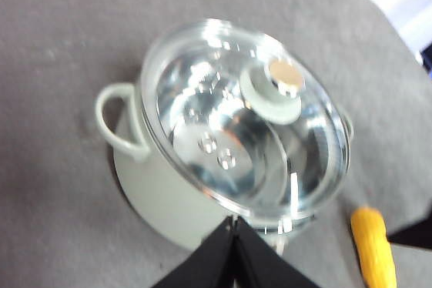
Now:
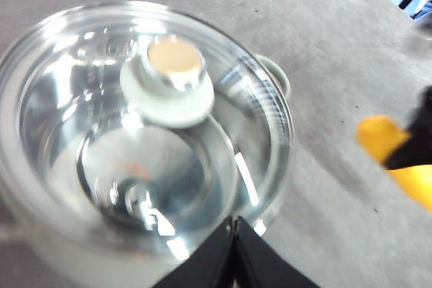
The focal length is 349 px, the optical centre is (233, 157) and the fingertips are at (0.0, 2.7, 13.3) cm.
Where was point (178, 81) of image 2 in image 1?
[282, 88]
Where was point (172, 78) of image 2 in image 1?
[279, 85]
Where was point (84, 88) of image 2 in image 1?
[201, 83]
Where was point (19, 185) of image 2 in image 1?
[149, 118]
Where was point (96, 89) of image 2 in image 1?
[208, 87]
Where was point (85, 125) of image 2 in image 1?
[189, 110]
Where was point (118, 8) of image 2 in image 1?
[252, 35]
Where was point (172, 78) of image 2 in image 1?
[279, 84]
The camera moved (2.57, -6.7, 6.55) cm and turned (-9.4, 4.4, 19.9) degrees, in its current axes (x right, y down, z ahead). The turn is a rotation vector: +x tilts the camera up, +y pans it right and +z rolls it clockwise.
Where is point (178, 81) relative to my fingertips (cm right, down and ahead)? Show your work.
Match in image 1: (282, 88)
Lens distortion: small
With the camera's turn undone = (282, 88) rotated by (9.4, -4.4, -19.9) degrees = (219, 19)
Shift in y = 19 - 81 = -62 px
Pixels from centre = 19 - 157 = -138 px
Depth = (focal length × move down - pixels from centre × move ahead) / shift = (349 × (-6.7) - (-138) × 6.55) / (-62) = (-2338.3 - (-903.9)) / (-62) = -1434.4 / (-62) = 23.1 cm
Right of the camera = (x - centre x) × depth / focal length = (178 - 233) × 23.1 / 349 = -3.6 cm
Down from the camera = (y - centre y) × depth / focal length = (81 - 157) × 23.1 / 349 = -5.0 cm
Offset = (right, down, depth) - fingertips = (-3.6, -5.0, 23.1) - (0.0, 2.7, 13.3) = (-3.6, -7.7, 9.8) cm
Between the fingers? no
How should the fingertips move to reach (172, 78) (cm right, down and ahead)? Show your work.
Match in image 1: (279, 85)
Lens distortion: small
With the camera's turn undone = (279, 85) rotated by (9.4, -4.4, -19.9) degrees = (215, 17)
Shift in y = 17 - 78 = -61 px
Pixels from centre = 17 - 157 = -140 px
Depth = (focal length × move down - pixels from centre × move ahead) / shift = (349 × (-6.7) - (-140) × 6.55) / (-61) = (-2338.3 - (-917)) / (-61) = -1421.3 / (-61) = 23.3 cm
Right of the camera = (x - centre x) × depth / focal length = (172 - 233) × 23.3 / 349 = -4.1 cm
Down from the camera = (y - centre y) × depth / focal length = (78 - 157) × 23.3 / 349 = -5.3 cm
Offset = (right, down, depth) - fingertips = (-4.1, -5.3, 23.3) - (0.0, 2.7, 13.3) = (-4.1, -8.0, 10.0) cm
Between the fingers? no
